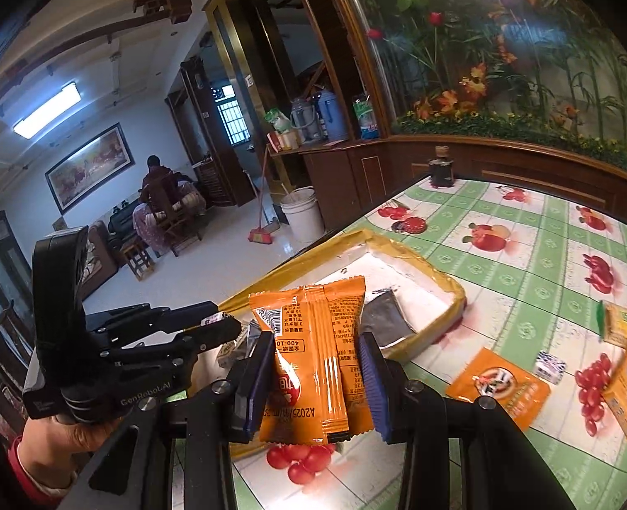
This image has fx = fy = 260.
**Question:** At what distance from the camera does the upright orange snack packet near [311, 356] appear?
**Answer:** 10.3 cm.

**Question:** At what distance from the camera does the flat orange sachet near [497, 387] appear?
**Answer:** 15.2 cm.

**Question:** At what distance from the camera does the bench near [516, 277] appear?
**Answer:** 24.8 cm.

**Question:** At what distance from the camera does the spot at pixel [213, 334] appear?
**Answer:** 17.1 cm.

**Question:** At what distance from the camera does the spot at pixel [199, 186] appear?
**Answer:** 410.1 cm.

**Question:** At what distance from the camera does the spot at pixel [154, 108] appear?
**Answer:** 353.6 cm.

